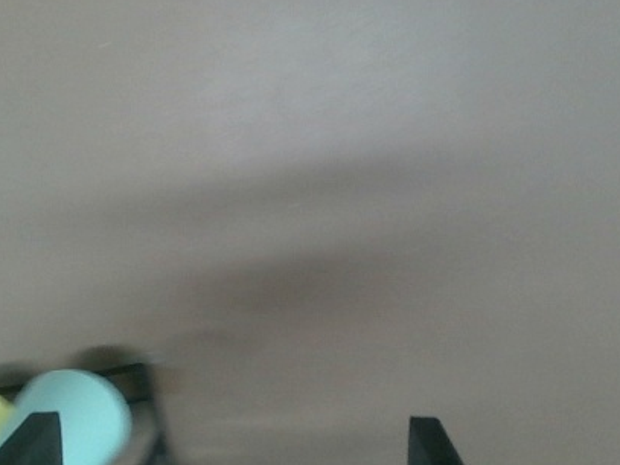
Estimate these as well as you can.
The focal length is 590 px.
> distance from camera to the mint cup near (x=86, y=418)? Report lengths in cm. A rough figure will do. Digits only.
39
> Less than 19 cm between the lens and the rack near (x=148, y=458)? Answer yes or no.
no
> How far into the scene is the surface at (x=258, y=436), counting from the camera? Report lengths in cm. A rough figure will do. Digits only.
50
